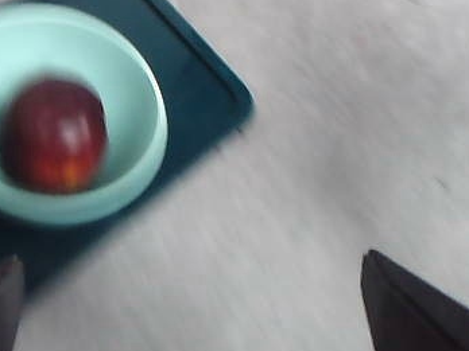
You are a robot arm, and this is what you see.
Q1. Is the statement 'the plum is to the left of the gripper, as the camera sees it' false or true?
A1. True.

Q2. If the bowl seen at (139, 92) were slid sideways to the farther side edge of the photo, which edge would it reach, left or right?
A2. Right.

